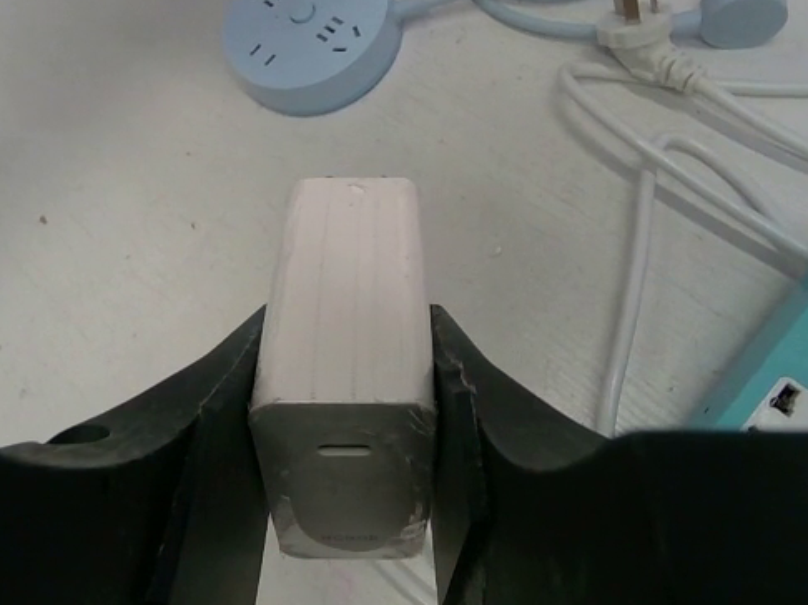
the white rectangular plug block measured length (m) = 0.074
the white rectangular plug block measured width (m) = 0.028
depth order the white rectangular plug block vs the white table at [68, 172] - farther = white table
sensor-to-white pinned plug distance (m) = 0.300
